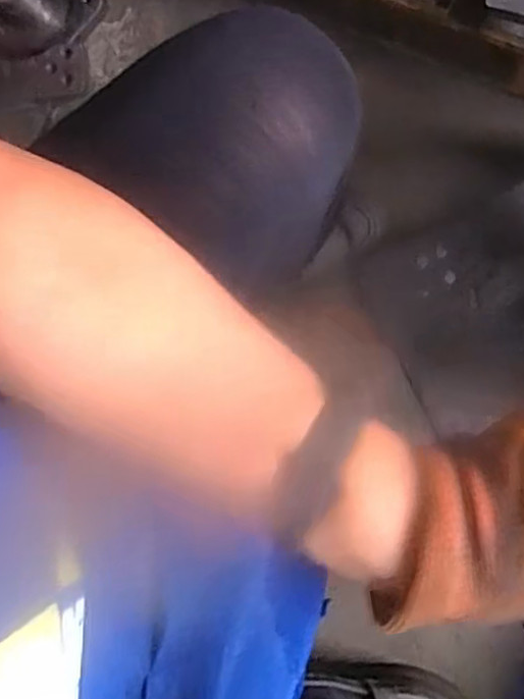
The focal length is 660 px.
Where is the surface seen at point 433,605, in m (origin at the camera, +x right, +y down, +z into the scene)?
(0.056, 0.079, 0.225)

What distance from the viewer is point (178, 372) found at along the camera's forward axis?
0.245 metres

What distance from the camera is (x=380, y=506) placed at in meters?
0.231

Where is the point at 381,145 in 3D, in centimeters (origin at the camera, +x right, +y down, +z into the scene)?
(14.0, -24.1, 73.5)

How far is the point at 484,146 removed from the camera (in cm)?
70.5

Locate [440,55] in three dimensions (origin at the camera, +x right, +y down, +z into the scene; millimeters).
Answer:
(204, -339, 691)

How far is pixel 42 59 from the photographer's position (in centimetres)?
76.5

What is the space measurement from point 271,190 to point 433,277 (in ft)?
0.579

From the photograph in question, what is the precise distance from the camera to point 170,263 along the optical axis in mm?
255

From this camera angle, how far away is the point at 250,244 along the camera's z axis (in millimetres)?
303

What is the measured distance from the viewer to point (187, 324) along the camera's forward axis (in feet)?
0.808

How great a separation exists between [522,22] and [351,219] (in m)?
0.257

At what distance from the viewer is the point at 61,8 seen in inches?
30.61

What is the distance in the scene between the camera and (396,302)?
1.383ft

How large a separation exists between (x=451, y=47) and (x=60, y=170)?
58.1cm
